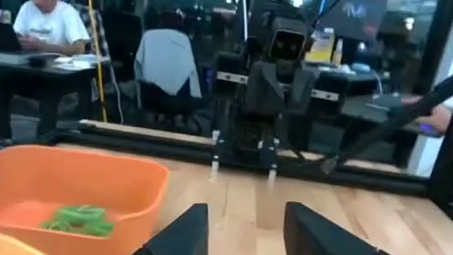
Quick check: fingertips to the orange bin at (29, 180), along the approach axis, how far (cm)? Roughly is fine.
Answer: 33 centimeters
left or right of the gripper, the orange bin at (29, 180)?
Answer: left
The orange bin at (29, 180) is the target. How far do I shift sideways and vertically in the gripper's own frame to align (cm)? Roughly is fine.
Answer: 24 centimeters to the left; 13 centimeters down
